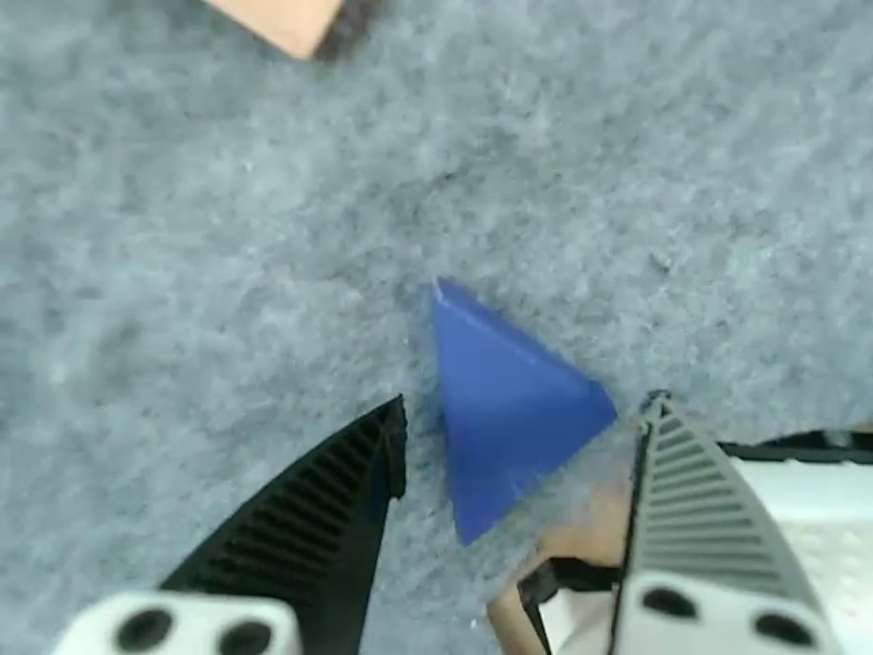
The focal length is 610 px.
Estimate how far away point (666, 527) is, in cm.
8.7
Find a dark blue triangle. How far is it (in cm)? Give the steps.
Location: (506, 408)
Edge pixels: (440, 413), (610, 397)
Span in the image = √((610 − 440)² + (413 − 397)²) = 171 px
True span ≈ 3.3 cm
Distance from the camera = focal length × true span / span in the image = 610 × 3.3 / 171 = 11.8 cm
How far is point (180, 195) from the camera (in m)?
0.10
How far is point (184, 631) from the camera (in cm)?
7.0
